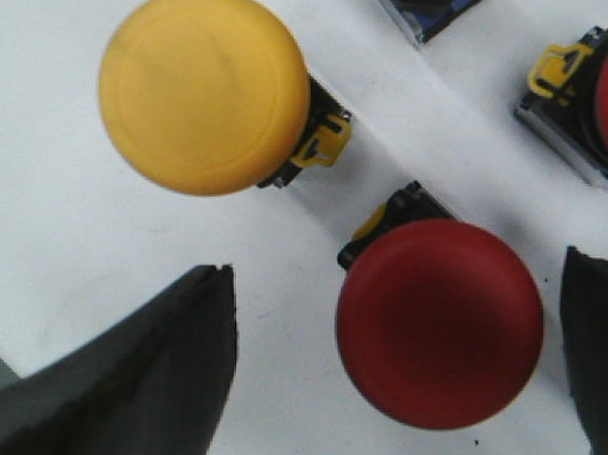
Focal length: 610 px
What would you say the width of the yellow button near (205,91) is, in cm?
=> 3.7 centimeters.
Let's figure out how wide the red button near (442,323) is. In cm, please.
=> 3.8 centimeters.
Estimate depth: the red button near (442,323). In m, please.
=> 0.111 meters.
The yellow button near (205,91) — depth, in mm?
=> 109 millimeters.
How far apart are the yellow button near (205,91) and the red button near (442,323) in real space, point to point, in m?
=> 0.060 meters.
